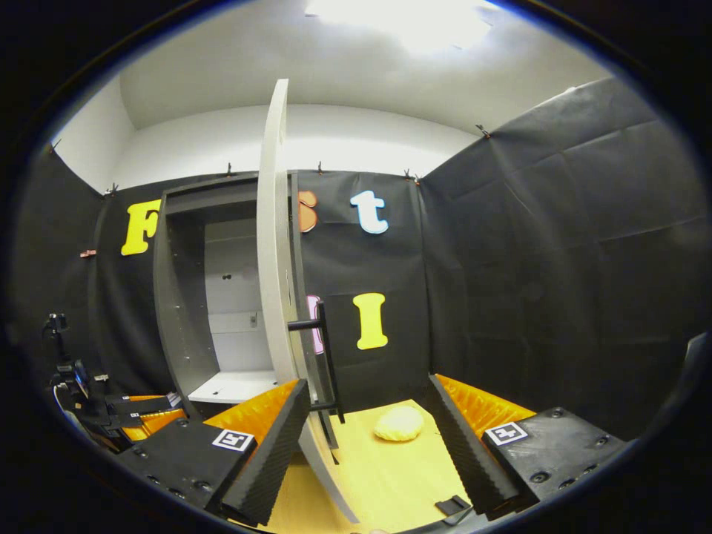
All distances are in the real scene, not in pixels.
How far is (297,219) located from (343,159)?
1.092 metres

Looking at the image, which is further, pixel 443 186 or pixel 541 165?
pixel 443 186

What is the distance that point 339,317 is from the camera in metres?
1.040

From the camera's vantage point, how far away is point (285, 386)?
0.129 meters

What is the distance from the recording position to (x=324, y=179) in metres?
1.155

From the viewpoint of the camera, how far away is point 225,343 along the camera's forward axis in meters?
0.665

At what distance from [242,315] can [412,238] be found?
932 mm

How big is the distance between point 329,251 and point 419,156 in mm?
1260

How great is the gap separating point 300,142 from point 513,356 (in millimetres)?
1896

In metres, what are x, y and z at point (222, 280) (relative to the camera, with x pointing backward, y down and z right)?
(-0.715, 0.050, -0.453)

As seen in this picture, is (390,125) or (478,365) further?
(390,125)

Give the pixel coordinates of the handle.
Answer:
(327, 352)

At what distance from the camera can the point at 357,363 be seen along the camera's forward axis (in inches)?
40.29

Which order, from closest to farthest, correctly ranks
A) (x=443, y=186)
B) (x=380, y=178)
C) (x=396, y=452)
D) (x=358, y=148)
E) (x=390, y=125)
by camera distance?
(x=396, y=452)
(x=443, y=186)
(x=380, y=178)
(x=358, y=148)
(x=390, y=125)

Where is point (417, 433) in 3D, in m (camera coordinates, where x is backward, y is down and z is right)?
(-0.567, 0.608, 0.194)

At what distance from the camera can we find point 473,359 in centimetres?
86.8

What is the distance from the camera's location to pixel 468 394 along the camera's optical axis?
0.102 m

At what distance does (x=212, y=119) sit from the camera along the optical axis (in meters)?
1.294
